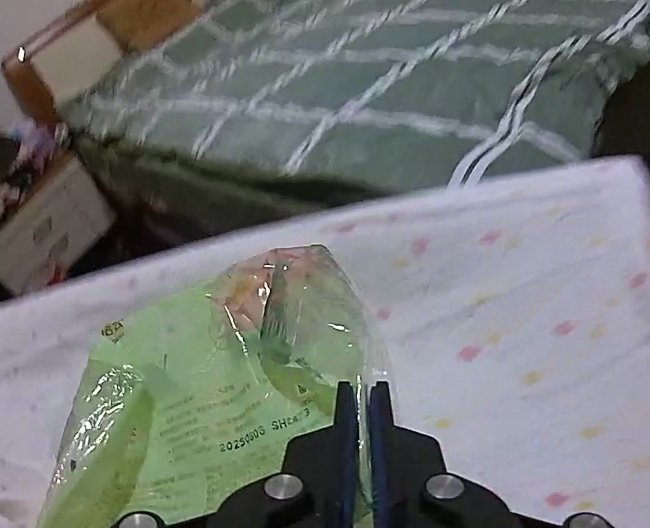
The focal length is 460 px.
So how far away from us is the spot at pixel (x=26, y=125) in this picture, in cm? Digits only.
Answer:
174.2
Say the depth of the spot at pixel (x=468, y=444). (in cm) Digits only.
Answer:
19.5
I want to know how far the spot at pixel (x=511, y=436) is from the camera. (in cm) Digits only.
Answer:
18.9
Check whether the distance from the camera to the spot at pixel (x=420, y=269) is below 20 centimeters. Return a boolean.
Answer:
False
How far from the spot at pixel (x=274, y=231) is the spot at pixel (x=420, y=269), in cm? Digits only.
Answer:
10.9
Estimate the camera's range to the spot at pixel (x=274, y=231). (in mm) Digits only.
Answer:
319
